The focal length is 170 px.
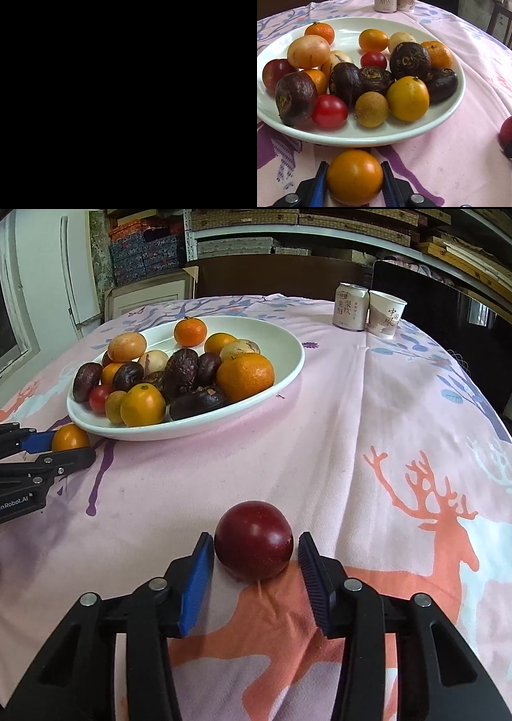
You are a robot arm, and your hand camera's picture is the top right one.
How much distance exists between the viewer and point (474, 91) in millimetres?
213

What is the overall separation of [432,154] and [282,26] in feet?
1.476

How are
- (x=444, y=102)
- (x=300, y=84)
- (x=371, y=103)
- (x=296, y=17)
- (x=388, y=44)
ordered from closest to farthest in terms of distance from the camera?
(x=300, y=84)
(x=371, y=103)
(x=444, y=102)
(x=388, y=44)
(x=296, y=17)

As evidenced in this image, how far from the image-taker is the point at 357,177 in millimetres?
90

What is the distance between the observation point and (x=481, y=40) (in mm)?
344

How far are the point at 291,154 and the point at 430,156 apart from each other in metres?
0.120

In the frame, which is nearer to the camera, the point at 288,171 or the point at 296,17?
the point at 288,171

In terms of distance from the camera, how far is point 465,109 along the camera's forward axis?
0.187 meters

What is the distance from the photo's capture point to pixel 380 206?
106 mm

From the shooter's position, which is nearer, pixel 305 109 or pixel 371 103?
pixel 305 109

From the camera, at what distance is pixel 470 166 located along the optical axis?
0.135m

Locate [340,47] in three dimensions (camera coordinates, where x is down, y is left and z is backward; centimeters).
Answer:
(-8.6, 6.3, -24.4)

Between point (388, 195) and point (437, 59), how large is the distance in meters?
0.150

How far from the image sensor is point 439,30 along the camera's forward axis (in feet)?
1.176

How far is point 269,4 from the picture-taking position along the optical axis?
2.564ft

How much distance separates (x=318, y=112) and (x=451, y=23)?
425mm

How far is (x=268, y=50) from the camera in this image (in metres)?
0.188

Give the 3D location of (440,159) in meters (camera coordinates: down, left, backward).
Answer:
(0.047, -0.050, -0.139)

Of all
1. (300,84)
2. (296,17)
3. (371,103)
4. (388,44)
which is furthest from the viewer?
(296,17)

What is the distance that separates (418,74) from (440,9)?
0.494 metres

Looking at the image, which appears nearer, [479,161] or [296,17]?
[479,161]

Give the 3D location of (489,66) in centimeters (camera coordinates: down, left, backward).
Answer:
(-7.2, -19.5, -26.8)
